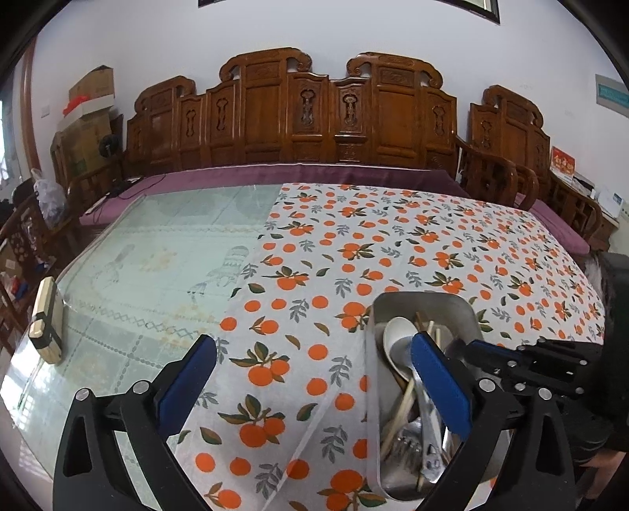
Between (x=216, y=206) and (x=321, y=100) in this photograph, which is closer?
(x=216, y=206)

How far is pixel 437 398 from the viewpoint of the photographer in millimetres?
81

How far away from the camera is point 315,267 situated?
369 mm

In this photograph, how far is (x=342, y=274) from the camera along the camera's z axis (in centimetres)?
35.6

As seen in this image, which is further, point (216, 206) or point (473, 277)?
point (216, 206)

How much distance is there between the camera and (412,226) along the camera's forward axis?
0.465 metres

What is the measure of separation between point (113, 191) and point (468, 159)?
2028mm

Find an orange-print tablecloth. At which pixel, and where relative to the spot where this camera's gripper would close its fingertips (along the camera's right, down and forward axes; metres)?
(315,244), offset (0.002, -0.075, 0.284)

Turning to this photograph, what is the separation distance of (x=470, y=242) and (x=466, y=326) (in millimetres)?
267

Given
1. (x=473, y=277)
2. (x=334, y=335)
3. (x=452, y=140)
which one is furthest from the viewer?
(x=452, y=140)

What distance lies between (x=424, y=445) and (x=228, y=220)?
0.510 metres

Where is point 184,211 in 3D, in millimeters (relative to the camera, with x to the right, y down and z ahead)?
(-329, -142, 543)

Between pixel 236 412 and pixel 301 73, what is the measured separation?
4.562 feet

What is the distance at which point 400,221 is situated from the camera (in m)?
0.478

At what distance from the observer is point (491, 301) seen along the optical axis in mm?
302

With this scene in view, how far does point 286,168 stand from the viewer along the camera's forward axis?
1.074 metres

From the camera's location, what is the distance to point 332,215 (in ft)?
1.620

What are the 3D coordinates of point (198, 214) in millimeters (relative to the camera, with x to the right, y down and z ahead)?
(-277, -126, 523)
